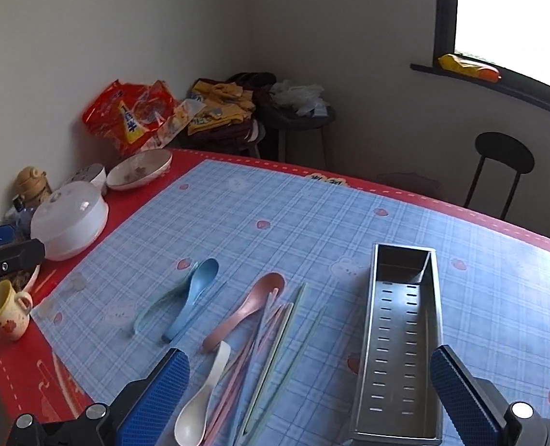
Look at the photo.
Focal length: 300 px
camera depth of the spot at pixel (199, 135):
94 centimeters
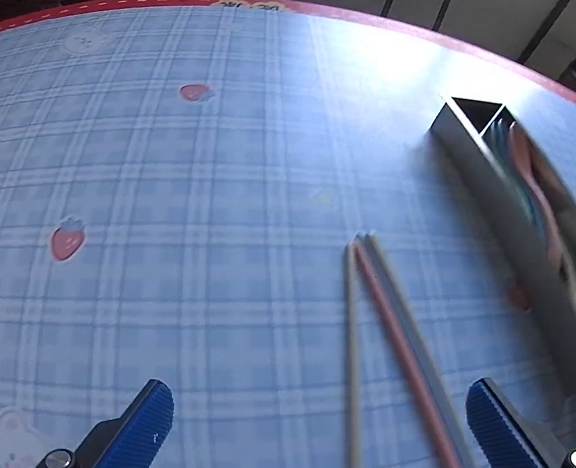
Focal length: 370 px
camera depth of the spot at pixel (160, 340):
18 centimeters
